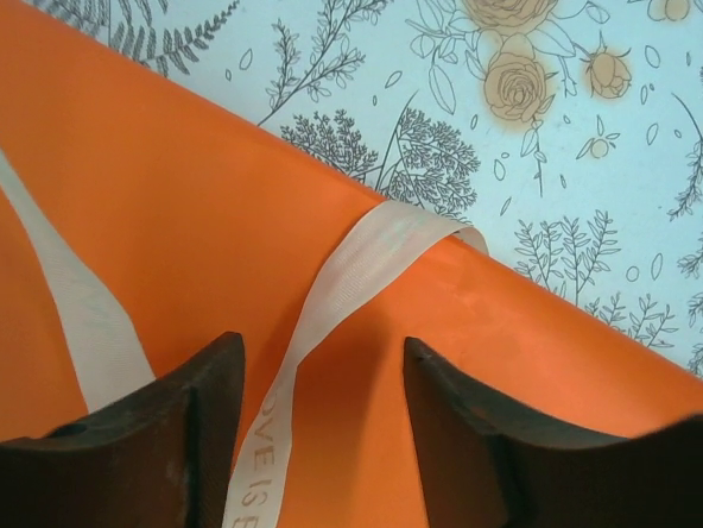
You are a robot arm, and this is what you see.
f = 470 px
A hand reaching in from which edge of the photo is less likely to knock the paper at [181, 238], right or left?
right
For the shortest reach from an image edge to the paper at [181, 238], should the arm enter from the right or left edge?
left
